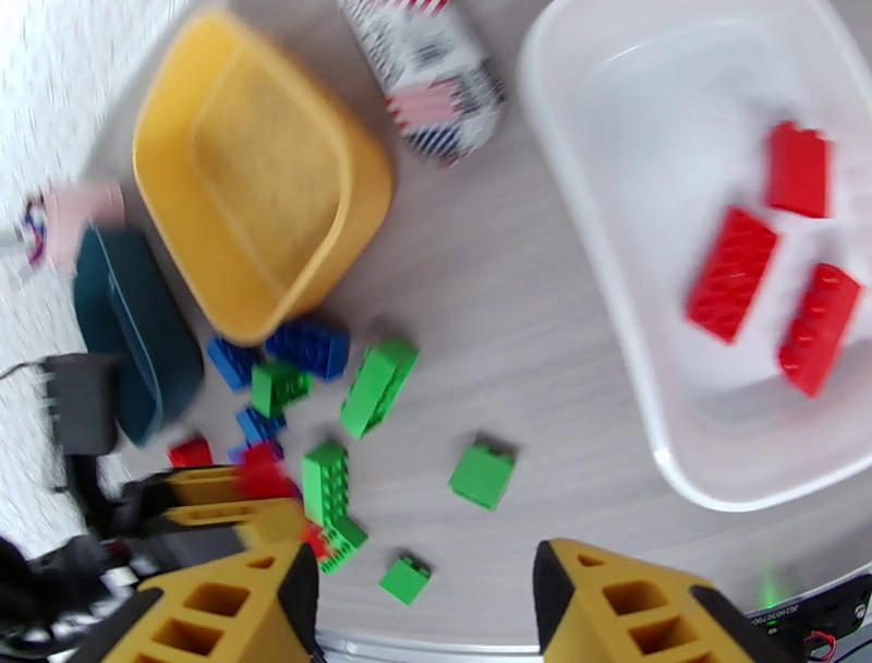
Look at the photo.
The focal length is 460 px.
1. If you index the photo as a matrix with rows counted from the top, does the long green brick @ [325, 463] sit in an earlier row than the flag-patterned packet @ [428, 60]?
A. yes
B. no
B. no
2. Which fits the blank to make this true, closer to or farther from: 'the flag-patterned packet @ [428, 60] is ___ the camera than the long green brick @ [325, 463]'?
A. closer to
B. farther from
A. closer to
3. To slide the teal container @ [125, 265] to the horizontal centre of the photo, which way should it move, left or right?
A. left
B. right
B. right
